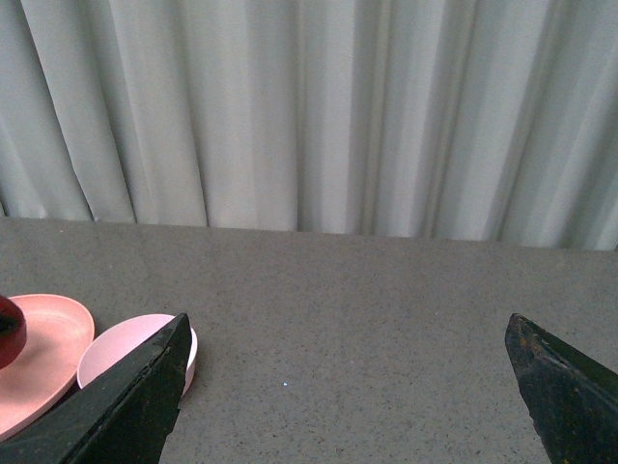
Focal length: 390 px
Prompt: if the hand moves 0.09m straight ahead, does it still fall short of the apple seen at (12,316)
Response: yep

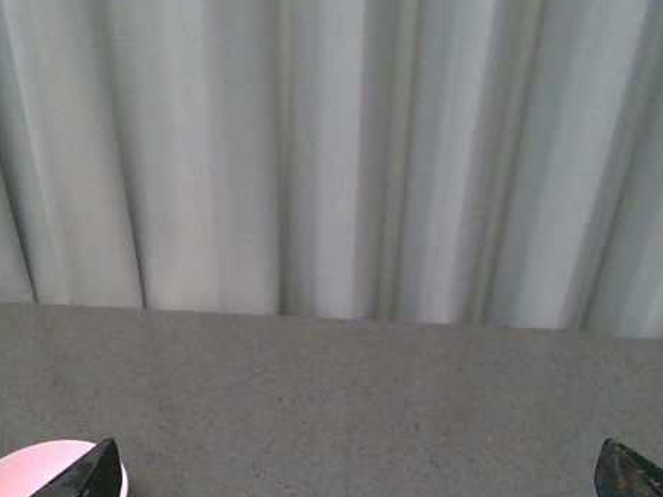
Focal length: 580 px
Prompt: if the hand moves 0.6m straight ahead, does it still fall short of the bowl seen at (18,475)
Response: nope

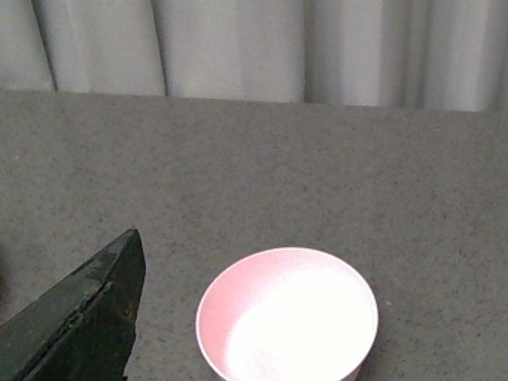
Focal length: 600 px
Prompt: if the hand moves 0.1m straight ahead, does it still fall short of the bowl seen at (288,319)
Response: yep

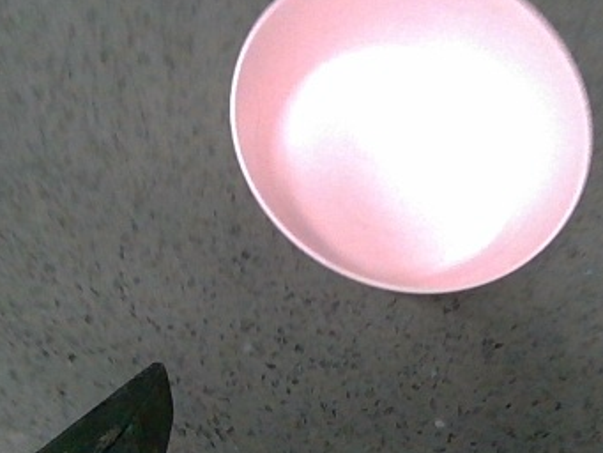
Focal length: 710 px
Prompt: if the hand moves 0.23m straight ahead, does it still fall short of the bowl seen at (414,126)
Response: nope

